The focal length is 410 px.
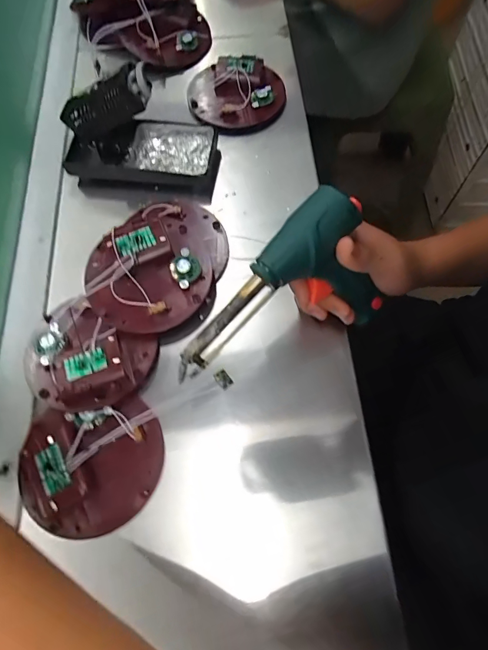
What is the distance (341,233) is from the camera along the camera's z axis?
310 mm

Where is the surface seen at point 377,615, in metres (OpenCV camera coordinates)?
(0.123, 0.268, 0.389)

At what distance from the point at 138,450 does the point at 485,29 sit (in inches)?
48.70

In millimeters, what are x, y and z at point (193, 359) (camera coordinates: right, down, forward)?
(-37, 25, 309)

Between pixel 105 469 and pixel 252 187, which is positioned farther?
pixel 252 187

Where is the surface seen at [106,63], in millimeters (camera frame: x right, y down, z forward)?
(-192, -367, 573)

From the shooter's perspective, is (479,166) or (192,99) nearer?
(192,99)

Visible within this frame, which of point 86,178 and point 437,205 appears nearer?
point 86,178

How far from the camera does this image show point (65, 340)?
39.2 cm

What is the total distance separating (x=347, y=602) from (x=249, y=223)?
1.300 ft

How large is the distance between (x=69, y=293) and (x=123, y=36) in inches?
14.01

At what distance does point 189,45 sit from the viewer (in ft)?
1.80

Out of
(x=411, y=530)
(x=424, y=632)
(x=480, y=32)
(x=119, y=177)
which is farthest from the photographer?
(x=480, y=32)

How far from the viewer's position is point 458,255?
384mm

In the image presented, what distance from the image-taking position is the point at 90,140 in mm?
446

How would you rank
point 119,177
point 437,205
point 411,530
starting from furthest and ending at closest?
point 437,205 > point 119,177 > point 411,530

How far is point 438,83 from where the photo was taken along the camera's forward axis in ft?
3.72

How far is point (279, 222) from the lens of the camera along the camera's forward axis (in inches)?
18.00

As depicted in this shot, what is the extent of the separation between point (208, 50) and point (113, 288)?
39.8cm

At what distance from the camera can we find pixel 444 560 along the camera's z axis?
320mm

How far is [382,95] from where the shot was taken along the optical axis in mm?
812

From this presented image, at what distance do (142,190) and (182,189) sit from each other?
0.176 feet

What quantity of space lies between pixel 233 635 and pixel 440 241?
0.42 metres
